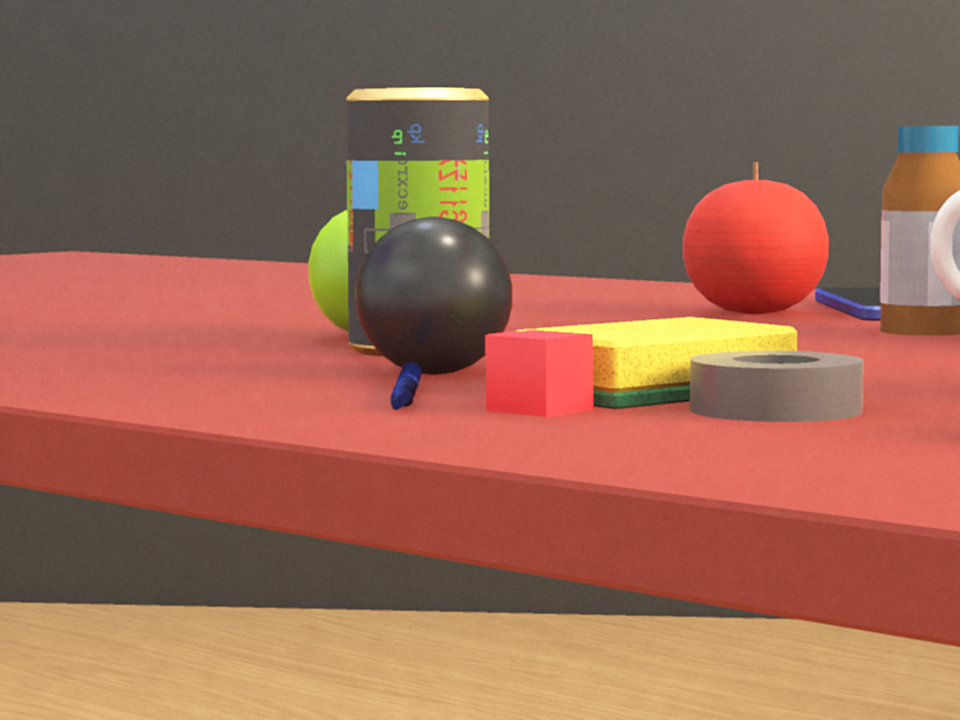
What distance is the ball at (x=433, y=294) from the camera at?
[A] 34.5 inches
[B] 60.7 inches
[A]
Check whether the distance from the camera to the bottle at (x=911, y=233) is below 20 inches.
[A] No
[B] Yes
[A]
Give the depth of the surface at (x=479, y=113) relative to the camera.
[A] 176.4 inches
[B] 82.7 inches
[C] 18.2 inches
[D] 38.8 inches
[D]
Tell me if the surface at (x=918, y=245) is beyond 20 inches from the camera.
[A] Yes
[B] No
[A]
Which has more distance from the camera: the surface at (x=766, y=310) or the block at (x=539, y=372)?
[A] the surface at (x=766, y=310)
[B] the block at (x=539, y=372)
[A]
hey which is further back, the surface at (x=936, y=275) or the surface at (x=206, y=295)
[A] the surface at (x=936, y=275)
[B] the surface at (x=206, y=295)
[B]
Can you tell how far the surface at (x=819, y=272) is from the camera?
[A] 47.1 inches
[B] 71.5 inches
[A]
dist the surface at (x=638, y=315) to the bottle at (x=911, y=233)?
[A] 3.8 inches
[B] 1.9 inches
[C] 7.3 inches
[C]
